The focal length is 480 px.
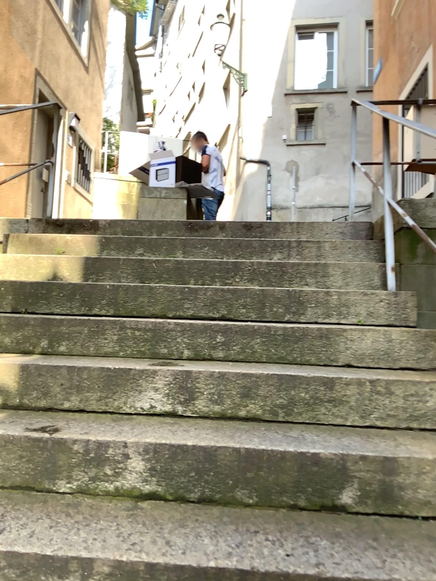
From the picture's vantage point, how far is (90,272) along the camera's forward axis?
2.61 metres

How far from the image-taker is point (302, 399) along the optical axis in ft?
5.44

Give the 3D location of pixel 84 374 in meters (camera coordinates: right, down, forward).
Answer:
(-0.49, 0.31, 1.75)

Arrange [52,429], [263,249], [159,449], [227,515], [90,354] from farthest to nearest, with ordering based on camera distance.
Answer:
[263,249]
[90,354]
[52,429]
[159,449]
[227,515]

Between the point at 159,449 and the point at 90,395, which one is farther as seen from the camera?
the point at 90,395

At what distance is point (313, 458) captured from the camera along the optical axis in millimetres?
1337

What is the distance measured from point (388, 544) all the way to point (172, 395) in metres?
0.82

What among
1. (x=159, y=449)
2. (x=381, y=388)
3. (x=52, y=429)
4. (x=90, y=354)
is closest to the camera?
(x=159, y=449)

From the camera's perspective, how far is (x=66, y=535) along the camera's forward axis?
1130 mm

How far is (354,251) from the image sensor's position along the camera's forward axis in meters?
2.78

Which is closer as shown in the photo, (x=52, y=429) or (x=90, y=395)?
(x=52, y=429)

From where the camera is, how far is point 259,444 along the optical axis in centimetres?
136

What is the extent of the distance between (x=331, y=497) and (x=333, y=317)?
101 centimetres

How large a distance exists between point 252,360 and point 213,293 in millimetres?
579

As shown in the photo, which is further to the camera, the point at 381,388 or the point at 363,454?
the point at 381,388

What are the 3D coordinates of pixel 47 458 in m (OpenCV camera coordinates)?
(-0.50, 0.49, 1.40)

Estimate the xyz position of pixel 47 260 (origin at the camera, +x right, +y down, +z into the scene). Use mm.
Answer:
(-976, -159, 2748)

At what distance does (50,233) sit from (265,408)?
7.00 feet

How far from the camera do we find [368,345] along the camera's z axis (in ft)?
6.53

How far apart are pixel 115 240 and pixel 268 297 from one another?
116 cm

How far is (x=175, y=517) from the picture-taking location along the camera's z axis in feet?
4.08

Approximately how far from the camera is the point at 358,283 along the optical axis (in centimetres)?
247

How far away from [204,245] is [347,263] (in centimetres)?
86
